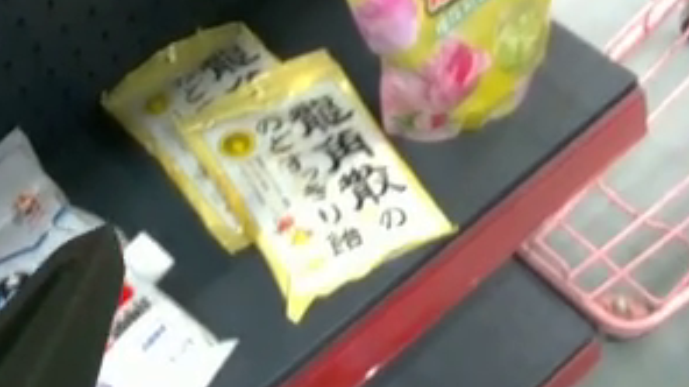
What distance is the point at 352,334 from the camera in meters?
0.511

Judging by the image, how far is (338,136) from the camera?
0.569m

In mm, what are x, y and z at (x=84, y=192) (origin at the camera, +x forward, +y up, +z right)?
(587, -1, -196)

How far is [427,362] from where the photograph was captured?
0.891 metres

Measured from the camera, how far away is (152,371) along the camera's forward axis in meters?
0.479

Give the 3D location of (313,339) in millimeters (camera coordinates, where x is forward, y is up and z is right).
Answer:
(505, -98, -21)

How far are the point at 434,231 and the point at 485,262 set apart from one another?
58 mm

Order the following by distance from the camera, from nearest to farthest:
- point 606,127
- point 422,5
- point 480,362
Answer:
point 422,5
point 606,127
point 480,362

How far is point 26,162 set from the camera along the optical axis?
0.532 m

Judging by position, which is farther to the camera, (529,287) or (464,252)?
(529,287)

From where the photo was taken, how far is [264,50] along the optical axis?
631 mm

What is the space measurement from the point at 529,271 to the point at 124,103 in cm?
54.3

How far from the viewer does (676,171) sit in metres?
1.081

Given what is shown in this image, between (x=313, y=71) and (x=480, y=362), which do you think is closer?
(x=313, y=71)

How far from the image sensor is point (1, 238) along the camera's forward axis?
1.675ft

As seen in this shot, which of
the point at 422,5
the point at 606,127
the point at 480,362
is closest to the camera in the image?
the point at 422,5

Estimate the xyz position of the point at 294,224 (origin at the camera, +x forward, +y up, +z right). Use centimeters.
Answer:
(52.6, -2.3, -3.4)

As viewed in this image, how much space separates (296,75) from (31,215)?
0.220 m

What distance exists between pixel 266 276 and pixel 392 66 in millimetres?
168

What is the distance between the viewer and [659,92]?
1162 mm

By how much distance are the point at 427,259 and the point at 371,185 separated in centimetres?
6.6

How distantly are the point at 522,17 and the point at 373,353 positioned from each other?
257 mm
